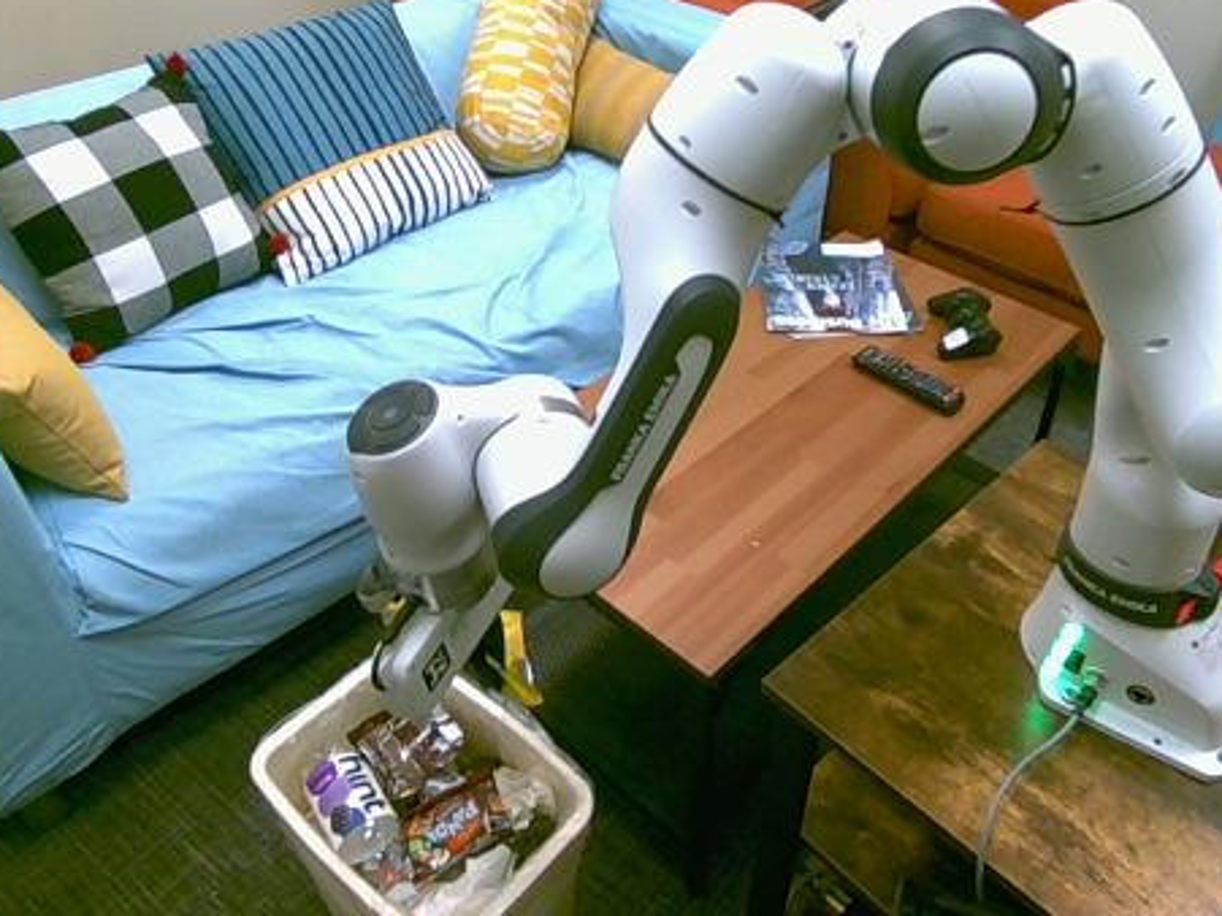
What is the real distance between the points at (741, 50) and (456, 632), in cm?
50.5
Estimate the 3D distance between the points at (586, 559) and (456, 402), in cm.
14.5
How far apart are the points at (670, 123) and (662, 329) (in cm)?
13.2
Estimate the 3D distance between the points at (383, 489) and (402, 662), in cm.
15.2
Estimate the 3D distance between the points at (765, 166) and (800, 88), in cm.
5.2
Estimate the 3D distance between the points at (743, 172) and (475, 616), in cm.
44.1
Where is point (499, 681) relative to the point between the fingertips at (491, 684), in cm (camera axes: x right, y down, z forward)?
0.9, -0.6, -1.1
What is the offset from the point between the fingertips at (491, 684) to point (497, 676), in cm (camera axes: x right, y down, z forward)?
0.8, -1.3, -1.8
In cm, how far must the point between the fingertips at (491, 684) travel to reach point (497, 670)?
2.9
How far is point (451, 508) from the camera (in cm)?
76.8
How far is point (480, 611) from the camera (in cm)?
88.9
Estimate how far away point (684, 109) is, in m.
0.68
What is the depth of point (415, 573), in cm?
80.3
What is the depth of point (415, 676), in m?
0.82
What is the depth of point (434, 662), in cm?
84.2
